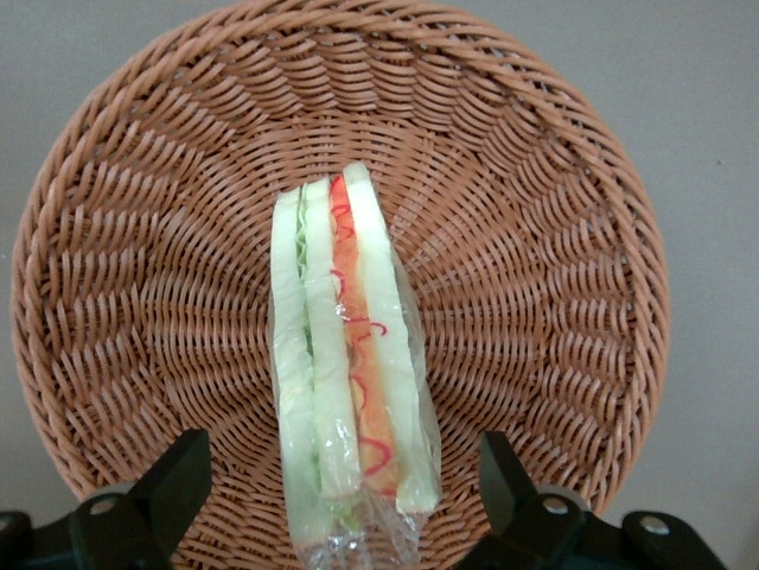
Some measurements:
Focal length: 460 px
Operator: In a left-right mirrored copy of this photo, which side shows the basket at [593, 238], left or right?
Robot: Left.
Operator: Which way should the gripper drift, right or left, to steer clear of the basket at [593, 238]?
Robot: Left.
